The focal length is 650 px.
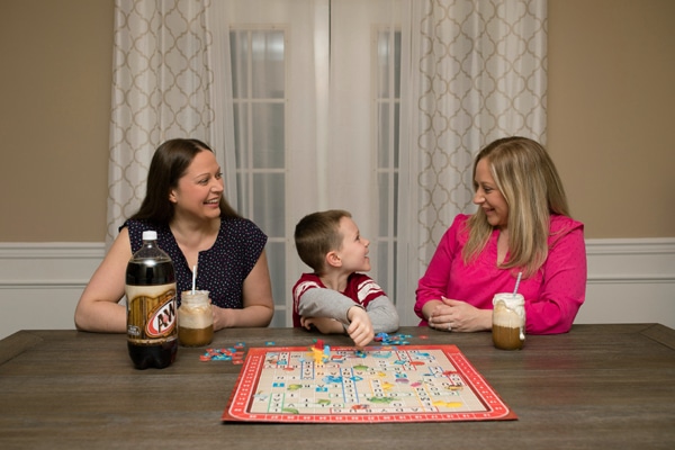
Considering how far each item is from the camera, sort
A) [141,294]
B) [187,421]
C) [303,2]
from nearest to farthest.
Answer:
1. [187,421]
2. [141,294]
3. [303,2]

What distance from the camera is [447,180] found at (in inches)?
126

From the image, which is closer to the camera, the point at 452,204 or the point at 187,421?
the point at 187,421

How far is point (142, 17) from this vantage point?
3.10 meters

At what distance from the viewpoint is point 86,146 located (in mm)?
3248

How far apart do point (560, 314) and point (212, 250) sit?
110cm

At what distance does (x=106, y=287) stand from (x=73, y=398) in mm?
725

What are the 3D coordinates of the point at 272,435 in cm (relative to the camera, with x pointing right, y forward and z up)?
(-10, 104, -34)

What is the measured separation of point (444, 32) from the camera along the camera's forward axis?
10.4 feet

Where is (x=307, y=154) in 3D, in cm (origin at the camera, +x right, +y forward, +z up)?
(-15, 322, 35)

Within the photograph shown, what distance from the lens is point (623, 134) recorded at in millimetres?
3305

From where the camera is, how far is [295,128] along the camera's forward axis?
10.6 feet

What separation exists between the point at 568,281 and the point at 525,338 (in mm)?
299

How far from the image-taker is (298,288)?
1821 mm

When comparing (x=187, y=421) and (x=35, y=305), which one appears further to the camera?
(x=35, y=305)

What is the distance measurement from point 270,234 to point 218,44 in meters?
0.96

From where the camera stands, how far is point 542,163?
2.04 meters

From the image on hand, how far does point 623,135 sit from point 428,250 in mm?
1166

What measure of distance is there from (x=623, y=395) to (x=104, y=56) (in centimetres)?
287

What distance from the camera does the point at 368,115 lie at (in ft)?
10.5

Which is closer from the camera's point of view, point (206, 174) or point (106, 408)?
point (106, 408)

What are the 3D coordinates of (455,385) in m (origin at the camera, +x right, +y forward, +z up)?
(0.23, 1.26, -0.31)

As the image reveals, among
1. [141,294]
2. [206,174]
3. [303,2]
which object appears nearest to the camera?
[141,294]
